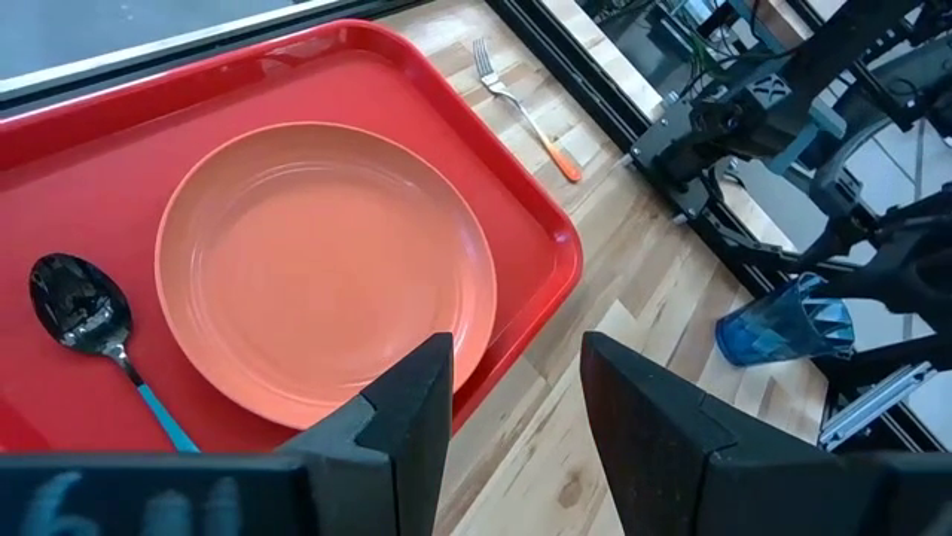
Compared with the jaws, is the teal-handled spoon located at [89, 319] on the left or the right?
left
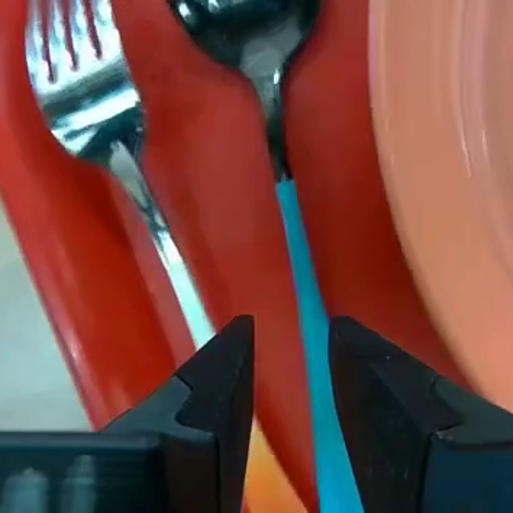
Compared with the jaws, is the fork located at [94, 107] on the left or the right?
left
